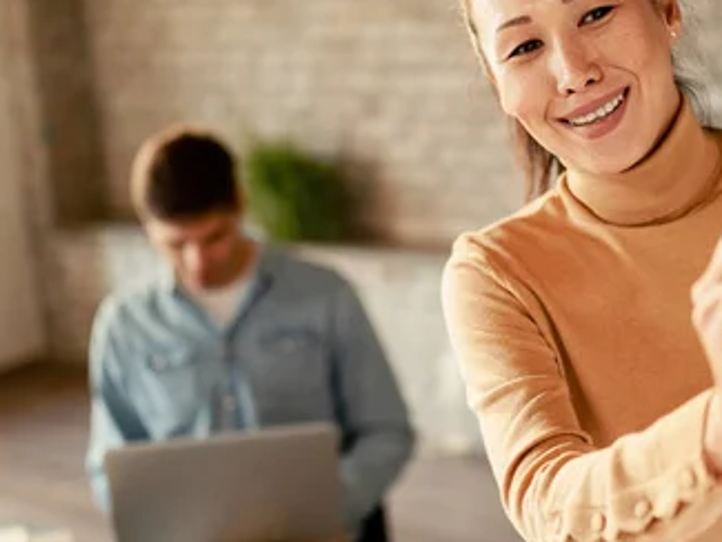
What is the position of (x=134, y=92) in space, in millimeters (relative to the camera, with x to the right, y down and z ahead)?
(-1013, -801, 5407)

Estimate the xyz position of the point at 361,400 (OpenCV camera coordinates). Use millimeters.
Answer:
(1, 237, 2187)

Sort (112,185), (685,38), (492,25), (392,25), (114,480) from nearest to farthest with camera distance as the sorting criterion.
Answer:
1. (492,25)
2. (685,38)
3. (114,480)
4. (392,25)
5. (112,185)

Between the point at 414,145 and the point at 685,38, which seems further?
the point at 414,145

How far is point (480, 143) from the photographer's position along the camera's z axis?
434cm

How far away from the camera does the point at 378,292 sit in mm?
4303

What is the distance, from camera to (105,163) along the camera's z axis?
5.61 meters

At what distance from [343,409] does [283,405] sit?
11cm

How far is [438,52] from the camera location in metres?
4.37

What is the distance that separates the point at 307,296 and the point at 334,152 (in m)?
2.62

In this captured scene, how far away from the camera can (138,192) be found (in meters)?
2.16

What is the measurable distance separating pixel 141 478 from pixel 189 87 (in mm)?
3525

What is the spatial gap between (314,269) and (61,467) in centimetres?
233

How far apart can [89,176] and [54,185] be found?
0.22 m

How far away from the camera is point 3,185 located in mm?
5325

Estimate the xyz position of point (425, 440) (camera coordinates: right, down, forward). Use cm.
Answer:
(23, 60, 423)

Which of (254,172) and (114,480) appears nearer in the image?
(114,480)

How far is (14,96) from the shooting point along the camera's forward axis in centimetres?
533

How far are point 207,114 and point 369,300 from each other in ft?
4.31

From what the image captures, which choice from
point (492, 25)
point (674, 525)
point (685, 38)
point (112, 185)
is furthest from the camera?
point (112, 185)

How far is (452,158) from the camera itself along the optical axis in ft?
14.6

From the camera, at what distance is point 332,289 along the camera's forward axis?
220 centimetres

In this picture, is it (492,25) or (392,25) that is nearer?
(492,25)
